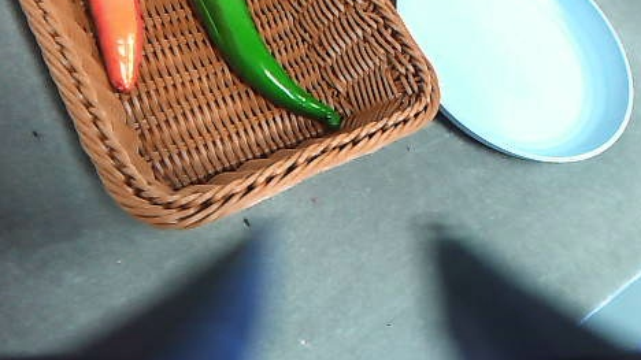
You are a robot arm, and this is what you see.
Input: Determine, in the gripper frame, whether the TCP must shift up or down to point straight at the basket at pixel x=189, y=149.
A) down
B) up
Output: A
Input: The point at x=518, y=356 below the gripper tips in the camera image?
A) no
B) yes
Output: B
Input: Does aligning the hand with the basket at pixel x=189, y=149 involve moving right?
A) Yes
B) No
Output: B
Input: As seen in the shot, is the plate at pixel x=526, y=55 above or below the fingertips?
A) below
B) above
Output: B
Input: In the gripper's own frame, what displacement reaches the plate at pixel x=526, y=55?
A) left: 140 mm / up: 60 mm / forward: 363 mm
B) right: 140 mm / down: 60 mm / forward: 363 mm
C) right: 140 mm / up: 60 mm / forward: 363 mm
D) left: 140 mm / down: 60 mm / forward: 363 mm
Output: B
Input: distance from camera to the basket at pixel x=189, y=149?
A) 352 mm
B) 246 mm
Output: A
